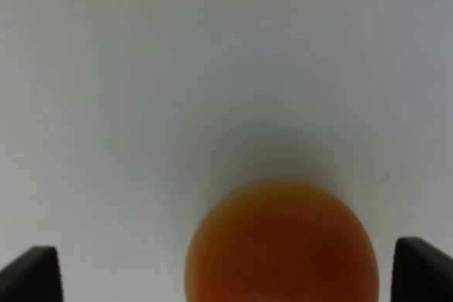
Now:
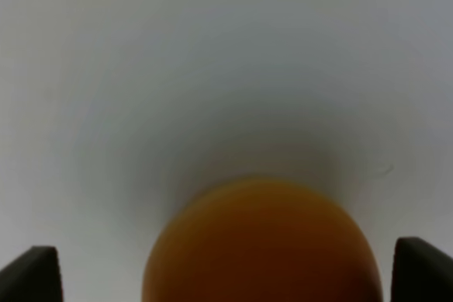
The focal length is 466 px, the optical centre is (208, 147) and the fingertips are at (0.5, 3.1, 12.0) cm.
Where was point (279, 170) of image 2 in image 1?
[291, 176]
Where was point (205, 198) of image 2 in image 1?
[232, 196]
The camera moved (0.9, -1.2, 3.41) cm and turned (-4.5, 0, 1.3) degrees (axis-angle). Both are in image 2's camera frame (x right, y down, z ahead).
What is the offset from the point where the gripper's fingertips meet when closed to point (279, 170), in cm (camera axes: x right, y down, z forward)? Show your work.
In image 1: (291, 176)
Lens distortion: small
Without the rotation = (291, 176) rotated by (4.5, 0, -1.3) degrees = (291, 137)
Parallax in y = 137 − 170 = -33 px
Pixels from centre = 137 − 147 = -10 px
Depth = (focal length × move down − pixels from centre × move ahead) / parallax = (466 × (-1.2) − (-10) × 3.41) / (-33) = (-559.2 − (-34.1)) / (-33) = -525.1 / (-33) = 15.9 cm
Right of the camera = (x − centre x) × depth / focal length = (279 − 208) × 15.9 / 466 = 2.4 cm
Down from the camera = (y − centre y) × depth / focal length = (170 − 147) × 15.9 / 466 = 0.8 cm
Offset = (right, down, depth) − fingertips = (2.4, 0.8, 15.9) − (0.5, 3.1, 12.0) = (1.9, -2.3, 3.9) cm
Would the fingertips close on that exact spot? no
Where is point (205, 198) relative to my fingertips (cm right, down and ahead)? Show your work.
In image 1: (232, 196)
Lens distortion: small
Without the rotation = (232, 196) rotated by (4.5, 0, -1.3) degrees = (233, 159)
Parallax in y = 159 − 198 = -39 px
Pixels from centre = 159 − 147 = 12 px
Depth = (focal length × move down − pixels from centre × move ahead) / parallax = (466 × (-1.2) − 12 × 3.41) / (-39) = (-559.2 − 40.92) / (-39) = -600.12 / (-39) = 15.4 cm
Right of the camera = (x − centre x) × depth / focal length = (205 − 208) × 15.4 / 466 = -0.1 cm
Down from the camera = (y − centre y) × depth / focal length = (198 − 147) × 15.4 / 466 = 1.7 cm
Offset = (right, down, depth) − fingertips = (-0.1, 1.7, 15.4) − (0.5, 3.1, 12.0) = (-0.6, -1.4, 3.4) cm
Would the fingertips close on that exact spot? no
